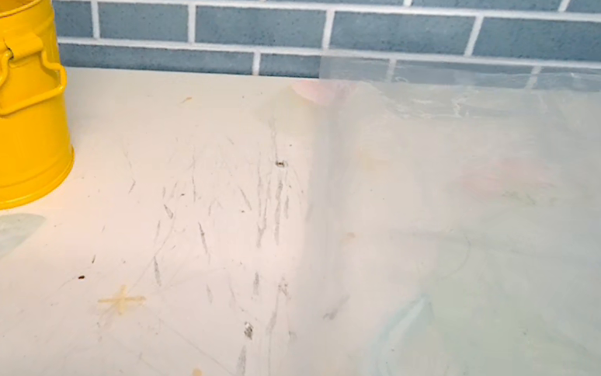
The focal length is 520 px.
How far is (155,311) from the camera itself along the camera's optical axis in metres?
0.264

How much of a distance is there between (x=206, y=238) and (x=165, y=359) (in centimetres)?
7.7

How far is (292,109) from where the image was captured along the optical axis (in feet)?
1.405

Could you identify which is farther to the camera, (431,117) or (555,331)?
(431,117)

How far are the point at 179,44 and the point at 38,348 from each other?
308 mm

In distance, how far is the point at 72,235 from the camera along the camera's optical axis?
0.954ft

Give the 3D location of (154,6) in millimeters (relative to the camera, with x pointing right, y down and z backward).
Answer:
(-134, -154, -449)

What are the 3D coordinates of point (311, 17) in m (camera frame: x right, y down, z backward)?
(0.007, -0.142, -0.470)

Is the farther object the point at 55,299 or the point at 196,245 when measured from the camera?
the point at 196,245

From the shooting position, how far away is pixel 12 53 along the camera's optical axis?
9.57 inches

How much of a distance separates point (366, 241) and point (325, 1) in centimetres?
22.8

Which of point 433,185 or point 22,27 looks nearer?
point 22,27

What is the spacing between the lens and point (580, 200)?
15.07 inches

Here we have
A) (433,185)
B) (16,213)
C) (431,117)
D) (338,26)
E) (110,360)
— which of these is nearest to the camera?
(110,360)

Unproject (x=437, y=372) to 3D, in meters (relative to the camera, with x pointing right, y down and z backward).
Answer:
(0.058, 0.077, -0.269)

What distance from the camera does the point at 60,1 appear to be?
17.12 inches

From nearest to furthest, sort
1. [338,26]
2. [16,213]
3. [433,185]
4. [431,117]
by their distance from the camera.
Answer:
[16,213]
[433,185]
[431,117]
[338,26]

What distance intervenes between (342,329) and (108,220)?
0.473ft

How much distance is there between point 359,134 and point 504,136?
107mm

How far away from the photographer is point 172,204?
0.324 m

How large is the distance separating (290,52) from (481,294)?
264 mm

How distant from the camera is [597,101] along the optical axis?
1.634 ft

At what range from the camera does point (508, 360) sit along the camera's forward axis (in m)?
0.282
